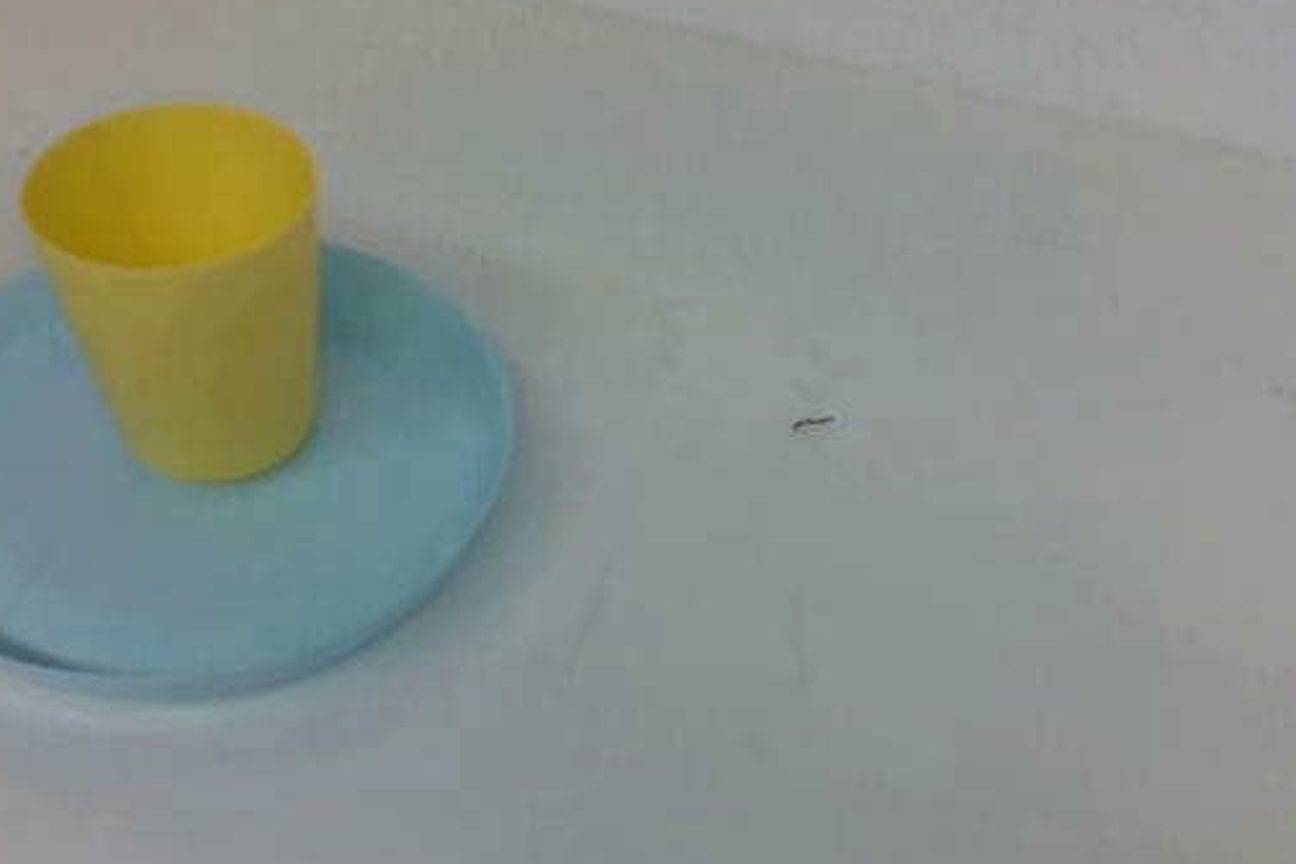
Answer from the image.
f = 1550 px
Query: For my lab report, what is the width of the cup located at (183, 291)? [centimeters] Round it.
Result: About 7 centimetres.
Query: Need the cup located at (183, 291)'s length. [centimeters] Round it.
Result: About 10 centimetres.
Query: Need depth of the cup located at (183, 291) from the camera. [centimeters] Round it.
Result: About 39 centimetres.
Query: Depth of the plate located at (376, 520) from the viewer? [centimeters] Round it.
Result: About 45 centimetres.
